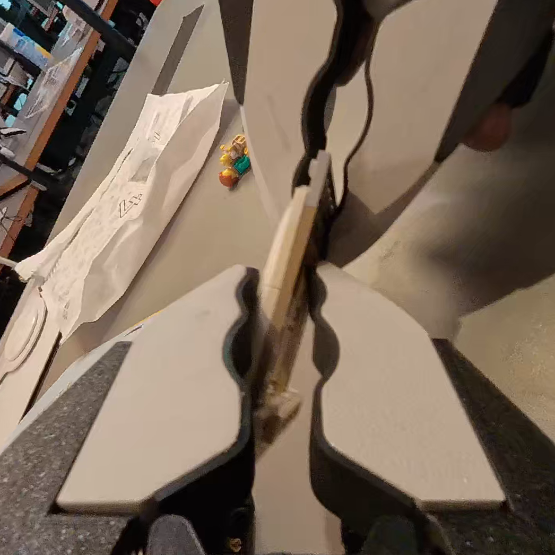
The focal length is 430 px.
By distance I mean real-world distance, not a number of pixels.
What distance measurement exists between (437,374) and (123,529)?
0.201 feet

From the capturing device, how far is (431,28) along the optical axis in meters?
0.11

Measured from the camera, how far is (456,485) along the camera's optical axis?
0.06 meters

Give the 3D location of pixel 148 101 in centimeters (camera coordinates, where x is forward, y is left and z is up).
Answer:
(51.6, 14.9, 20.4)

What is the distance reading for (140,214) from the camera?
0.34m

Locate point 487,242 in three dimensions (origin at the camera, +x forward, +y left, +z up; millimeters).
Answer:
(171, -85, 14)

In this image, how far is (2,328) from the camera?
1.54 meters

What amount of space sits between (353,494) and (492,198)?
0.15 meters

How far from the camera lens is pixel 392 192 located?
13.1 cm

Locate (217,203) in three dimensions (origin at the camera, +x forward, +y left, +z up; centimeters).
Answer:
(32.8, 4.5, 5.5)

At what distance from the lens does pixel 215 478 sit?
67 millimetres

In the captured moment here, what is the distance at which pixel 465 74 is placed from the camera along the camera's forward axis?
0.370 ft

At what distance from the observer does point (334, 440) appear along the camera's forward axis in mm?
71

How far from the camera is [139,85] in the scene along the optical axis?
60.1 cm
